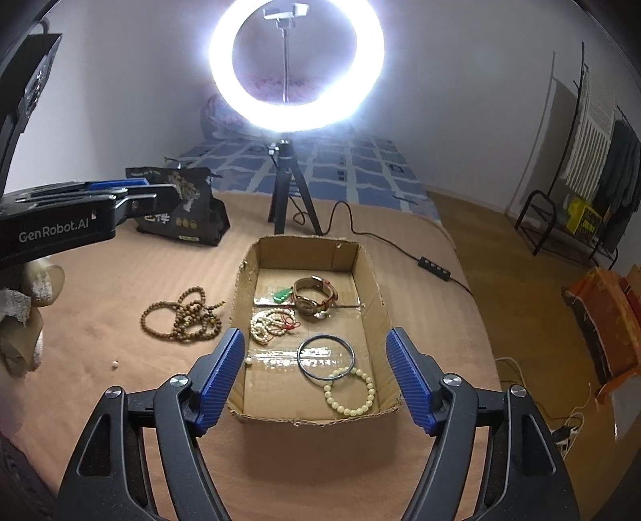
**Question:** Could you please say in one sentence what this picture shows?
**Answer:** A robot's gripper jaws reach over a covered table where jewellery lies in and beside an open cardboard box, with a lit ring light behind it.

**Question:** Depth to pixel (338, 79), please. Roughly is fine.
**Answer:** 26 centimetres

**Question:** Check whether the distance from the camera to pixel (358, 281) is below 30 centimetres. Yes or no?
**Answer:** No

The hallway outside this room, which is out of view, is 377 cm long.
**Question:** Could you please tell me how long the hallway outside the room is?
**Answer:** 377 cm

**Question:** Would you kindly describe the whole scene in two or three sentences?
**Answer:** Black gripper jaws with blue pads face an open cardboard box holding bracelets and beads on a table with a tan cover, and a string of brown beads lies to the left. A glowing ring light on a black tripod stands behind the box, with a black bag nearby. In the background are a bed with a blue patterned cover, a wooden-looking floor and a rack with clothes hanging on it.

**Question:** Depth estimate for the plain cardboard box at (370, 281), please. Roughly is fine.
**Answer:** 34 centimetres

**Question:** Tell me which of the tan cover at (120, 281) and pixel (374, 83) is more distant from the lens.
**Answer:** The tan cover at (120, 281)

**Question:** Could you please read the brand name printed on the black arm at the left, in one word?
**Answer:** Genrobotics

